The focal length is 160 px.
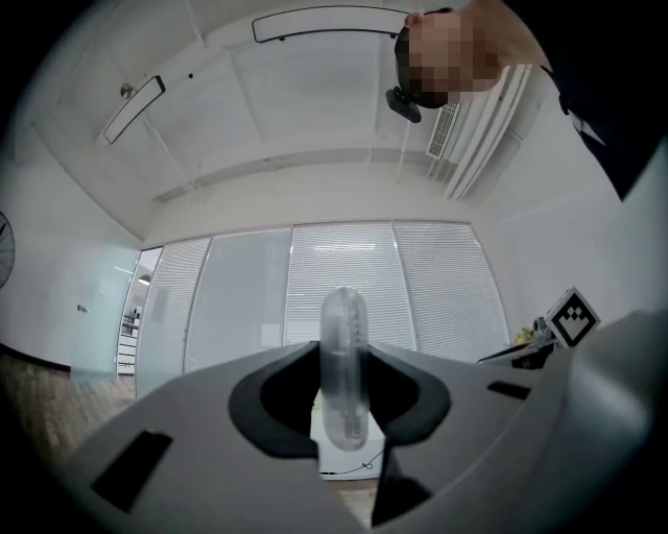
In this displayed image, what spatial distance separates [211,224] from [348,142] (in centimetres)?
197.4

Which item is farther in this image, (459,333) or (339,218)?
(339,218)

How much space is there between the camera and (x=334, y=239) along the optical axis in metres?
1.491

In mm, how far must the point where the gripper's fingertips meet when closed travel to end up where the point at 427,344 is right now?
1294

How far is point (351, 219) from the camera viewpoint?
1561mm

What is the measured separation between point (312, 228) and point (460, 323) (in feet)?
5.340

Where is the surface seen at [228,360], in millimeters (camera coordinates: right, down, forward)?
(-894, 783, 1058)

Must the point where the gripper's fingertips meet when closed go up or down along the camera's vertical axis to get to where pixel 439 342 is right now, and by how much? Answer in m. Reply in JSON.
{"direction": "down", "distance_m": 0.545}

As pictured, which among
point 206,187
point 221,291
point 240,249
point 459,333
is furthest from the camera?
point 206,187

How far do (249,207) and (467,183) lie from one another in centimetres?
261.7

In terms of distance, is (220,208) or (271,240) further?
(220,208)

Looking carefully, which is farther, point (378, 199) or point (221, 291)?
point (378, 199)

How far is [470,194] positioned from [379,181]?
1.366 metres

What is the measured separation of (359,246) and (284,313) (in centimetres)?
88.5

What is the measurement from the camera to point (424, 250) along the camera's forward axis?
1.380m

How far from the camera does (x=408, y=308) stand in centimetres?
118.0

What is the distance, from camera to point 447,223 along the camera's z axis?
4.946ft

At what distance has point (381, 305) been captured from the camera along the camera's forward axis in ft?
3.968

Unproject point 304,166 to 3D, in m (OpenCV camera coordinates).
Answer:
(-0.434, -1.442, 1.998)

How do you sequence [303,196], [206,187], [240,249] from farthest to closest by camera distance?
[206,187] → [303,196] → [240,249]

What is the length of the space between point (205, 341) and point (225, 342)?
246mm

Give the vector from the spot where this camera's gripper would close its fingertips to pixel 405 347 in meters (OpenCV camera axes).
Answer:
(0.525, 0.556, 0.944)

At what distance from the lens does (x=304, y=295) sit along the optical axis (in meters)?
1.283

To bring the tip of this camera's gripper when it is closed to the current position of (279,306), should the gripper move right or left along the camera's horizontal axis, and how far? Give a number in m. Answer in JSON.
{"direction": "left", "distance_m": 0.472}

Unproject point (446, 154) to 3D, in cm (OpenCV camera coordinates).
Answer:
(121.2, -122.7, 128.2)

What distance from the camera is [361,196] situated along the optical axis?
5.566 ft

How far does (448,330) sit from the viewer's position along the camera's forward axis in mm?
1075
